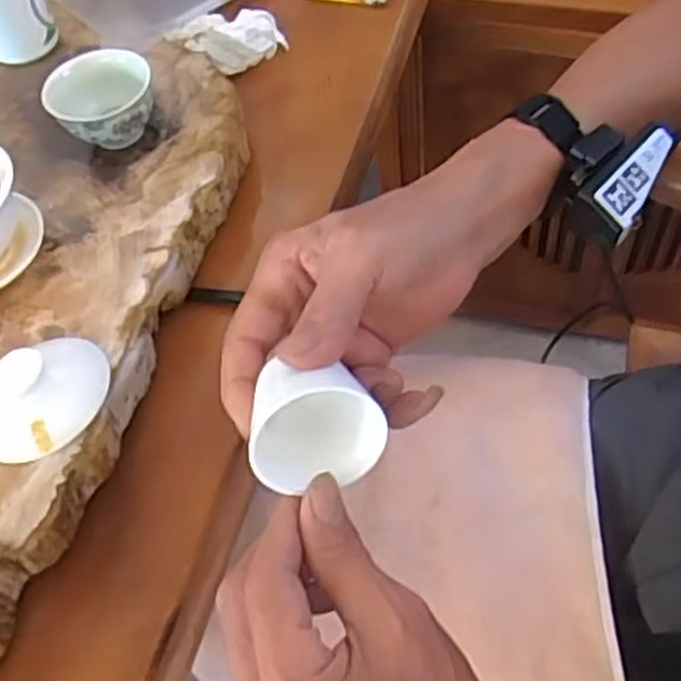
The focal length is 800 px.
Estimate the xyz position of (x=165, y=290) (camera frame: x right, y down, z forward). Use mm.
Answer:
(-107, -31, 501)

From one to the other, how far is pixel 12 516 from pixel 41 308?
137mm

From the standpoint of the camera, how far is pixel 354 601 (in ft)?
1.014

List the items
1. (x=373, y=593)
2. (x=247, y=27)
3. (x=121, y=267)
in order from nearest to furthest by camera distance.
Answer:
1. (x=373, y=593)
2. (x=121, y=267)
3. (x=247, y=27)

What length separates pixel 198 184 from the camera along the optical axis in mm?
540

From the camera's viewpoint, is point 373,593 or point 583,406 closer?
point 373,593

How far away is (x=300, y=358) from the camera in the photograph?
31.8 cm

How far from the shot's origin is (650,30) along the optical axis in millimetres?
442

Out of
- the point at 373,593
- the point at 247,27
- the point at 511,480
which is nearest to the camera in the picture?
the point at 373,593

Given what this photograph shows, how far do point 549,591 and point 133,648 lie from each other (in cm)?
26.2

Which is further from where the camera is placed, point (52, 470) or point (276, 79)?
point (276, 79)

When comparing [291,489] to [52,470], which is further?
[52,470]

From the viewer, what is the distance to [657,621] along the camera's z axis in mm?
521

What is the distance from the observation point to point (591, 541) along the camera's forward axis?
1.768ft

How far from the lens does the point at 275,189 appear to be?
0.675m

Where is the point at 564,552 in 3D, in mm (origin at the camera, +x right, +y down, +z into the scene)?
(151, 141, 540)

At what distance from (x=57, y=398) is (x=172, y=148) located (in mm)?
207

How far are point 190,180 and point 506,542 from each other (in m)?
0.328

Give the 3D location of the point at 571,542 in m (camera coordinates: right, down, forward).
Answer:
(0.156, 0.136, 0.542)

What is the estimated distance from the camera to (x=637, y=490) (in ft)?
1.836

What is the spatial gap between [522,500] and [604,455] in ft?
0.228

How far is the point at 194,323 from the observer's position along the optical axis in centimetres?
52.5

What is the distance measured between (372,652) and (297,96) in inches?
18.58
